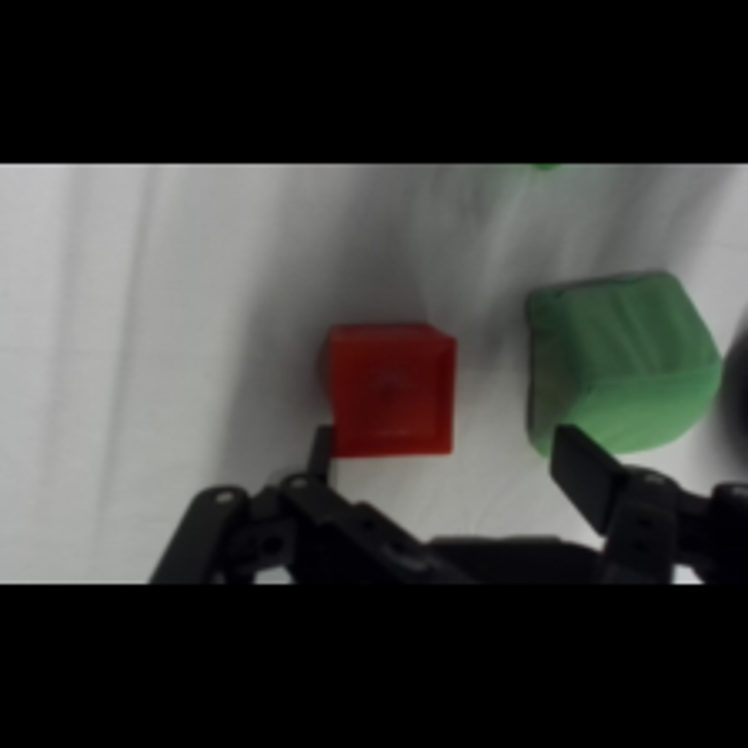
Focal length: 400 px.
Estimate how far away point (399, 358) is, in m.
0.173
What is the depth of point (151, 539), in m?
0.242
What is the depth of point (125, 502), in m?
0.235
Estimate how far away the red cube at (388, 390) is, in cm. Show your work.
Physical span ≈ 5.3 cm
Edge pixels: (332, 390), (452, 390)
Span in the image = 452 − 332 = 120 px
Distance from the camera = focal length × physical span ÷ span in the image = 400 × 5.3 ÷ 120 = 17.7 cm
